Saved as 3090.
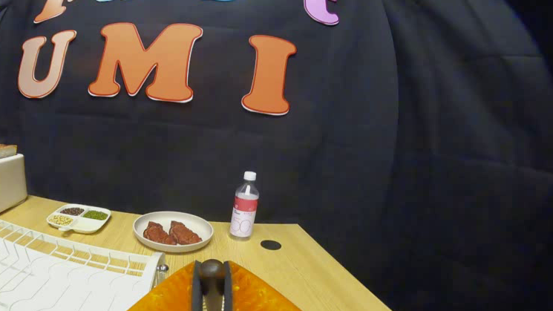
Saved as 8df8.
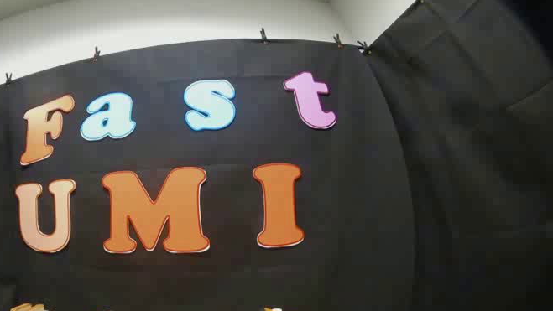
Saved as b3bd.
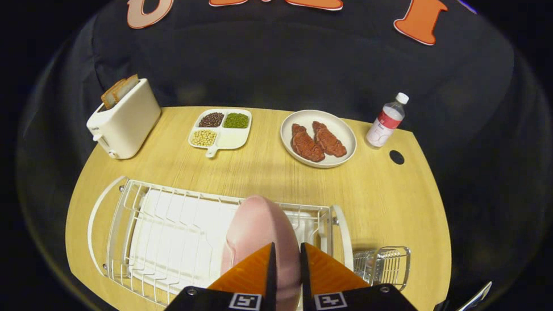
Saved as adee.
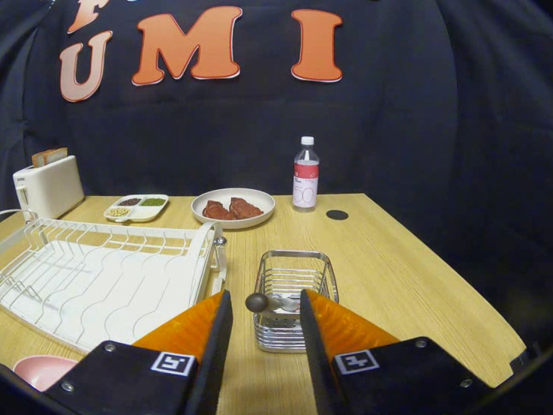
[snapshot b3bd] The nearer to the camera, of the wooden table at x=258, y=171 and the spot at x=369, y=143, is the wooden table at x=258, y=171.
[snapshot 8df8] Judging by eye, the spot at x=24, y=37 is 96.6 cm from the camera.
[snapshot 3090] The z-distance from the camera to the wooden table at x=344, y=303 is 33.3 cm.
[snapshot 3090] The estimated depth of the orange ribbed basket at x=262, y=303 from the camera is 8.7 cm.
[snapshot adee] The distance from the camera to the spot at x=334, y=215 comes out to 54.7 cm.
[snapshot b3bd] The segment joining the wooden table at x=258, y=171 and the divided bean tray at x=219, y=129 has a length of 16.1 cm.
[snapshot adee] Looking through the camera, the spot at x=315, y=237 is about 44.5 cm away.
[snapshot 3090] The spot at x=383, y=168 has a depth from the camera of 87.8 cm.
